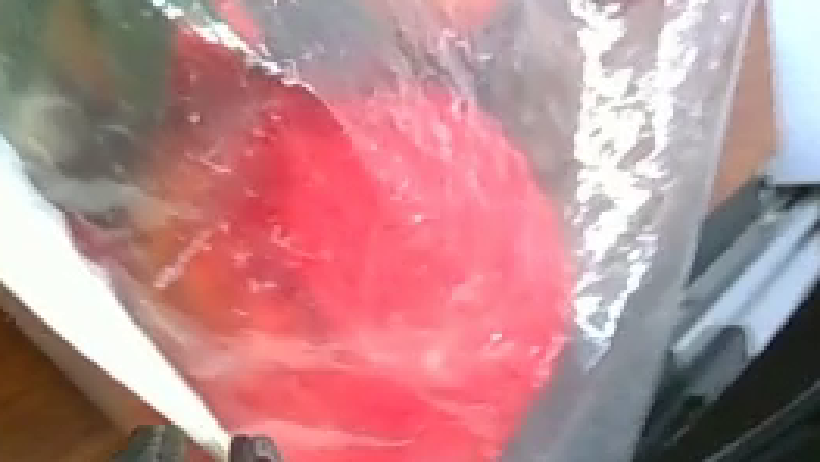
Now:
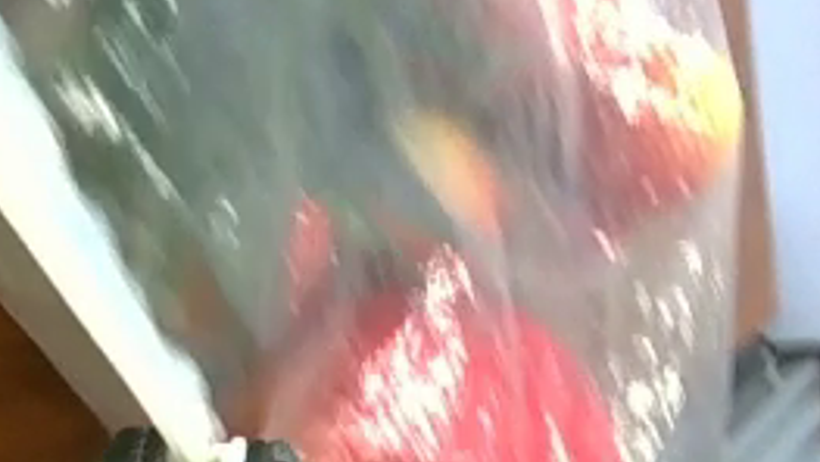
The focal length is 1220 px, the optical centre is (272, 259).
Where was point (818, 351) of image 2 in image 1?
out of view
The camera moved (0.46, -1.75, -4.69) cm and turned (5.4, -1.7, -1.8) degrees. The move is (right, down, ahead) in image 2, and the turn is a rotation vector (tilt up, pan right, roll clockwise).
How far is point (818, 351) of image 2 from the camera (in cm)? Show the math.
In image 1: out of view, so can't triangulate
Depth ≈ 73.3 cm
